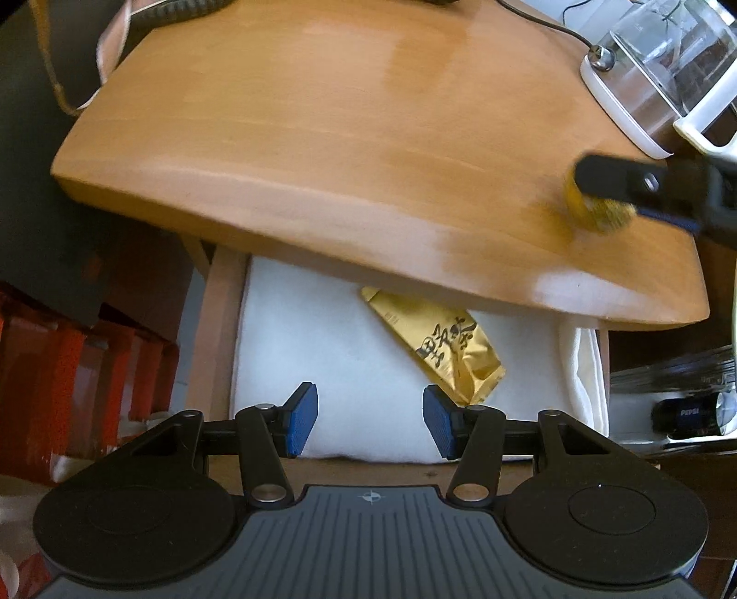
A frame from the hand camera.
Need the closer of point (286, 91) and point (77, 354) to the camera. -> point (286, 91)
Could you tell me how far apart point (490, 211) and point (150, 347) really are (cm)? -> 47.8 centimeters
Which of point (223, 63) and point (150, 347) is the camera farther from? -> point (150, 347)
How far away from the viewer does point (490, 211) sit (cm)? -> 14.7 centimeters
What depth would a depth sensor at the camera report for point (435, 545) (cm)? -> 4.6 centimeters
